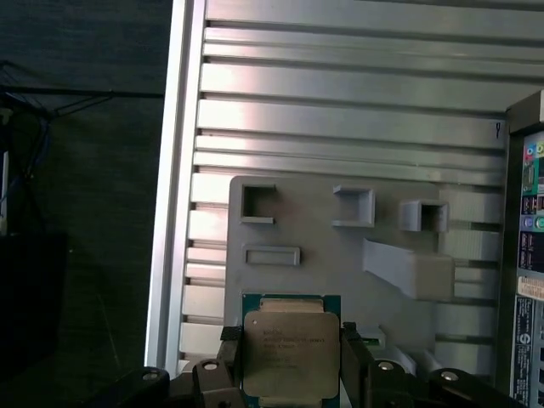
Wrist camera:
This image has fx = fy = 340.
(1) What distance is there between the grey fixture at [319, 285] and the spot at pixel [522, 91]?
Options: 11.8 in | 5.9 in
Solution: 11.8 in
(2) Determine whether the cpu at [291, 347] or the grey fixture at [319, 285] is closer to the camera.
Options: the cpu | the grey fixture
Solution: the cpu
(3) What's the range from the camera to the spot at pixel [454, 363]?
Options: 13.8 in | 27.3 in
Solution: 13.8 in
